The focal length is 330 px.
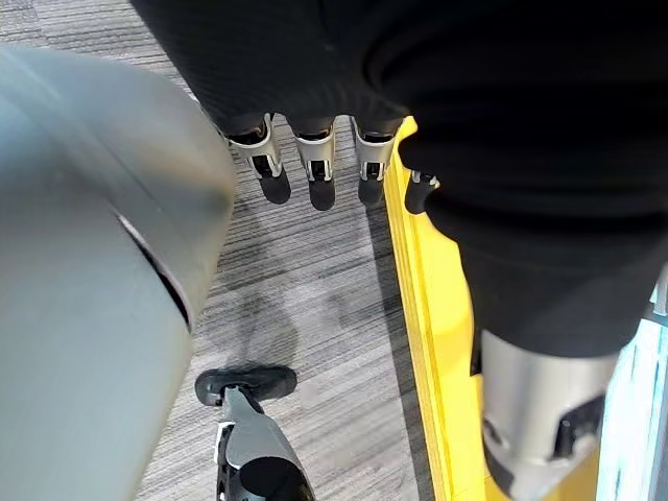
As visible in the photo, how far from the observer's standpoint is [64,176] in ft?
0.349

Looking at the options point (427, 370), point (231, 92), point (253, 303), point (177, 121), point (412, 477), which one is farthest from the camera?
point (412, 477)

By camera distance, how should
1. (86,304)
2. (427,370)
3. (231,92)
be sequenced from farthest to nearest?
1. (427,370)
2. (86,304)
3. (231,92)

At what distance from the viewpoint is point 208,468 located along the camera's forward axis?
0.659 m

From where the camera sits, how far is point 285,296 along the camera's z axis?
64.2cm

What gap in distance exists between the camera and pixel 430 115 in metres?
0.060

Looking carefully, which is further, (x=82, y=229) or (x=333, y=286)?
(x=333, y=286)

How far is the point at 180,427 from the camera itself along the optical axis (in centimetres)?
61.9

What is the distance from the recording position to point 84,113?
0.126 metres

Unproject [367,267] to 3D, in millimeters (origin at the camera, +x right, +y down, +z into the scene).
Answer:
(57, -3, 699)

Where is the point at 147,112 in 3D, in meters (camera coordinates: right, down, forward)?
(-0.094, -0.076, 0.158)

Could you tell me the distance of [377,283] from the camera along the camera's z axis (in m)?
0.717

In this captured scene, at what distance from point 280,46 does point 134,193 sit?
100 mm

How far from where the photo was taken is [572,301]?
0.191ft

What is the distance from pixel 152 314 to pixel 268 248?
490 millimetres

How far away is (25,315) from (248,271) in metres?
0.526

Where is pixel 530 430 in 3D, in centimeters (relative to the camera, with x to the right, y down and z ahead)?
(4.3, 3.6, 7.4)

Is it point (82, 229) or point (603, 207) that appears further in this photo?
point (82, 229)

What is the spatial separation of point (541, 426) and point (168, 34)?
113 millimetres

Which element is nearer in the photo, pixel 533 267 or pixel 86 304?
pixel 533 267

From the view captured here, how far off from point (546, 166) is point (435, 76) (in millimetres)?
22

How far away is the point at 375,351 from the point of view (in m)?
0.755

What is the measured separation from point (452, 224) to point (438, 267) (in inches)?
16.97
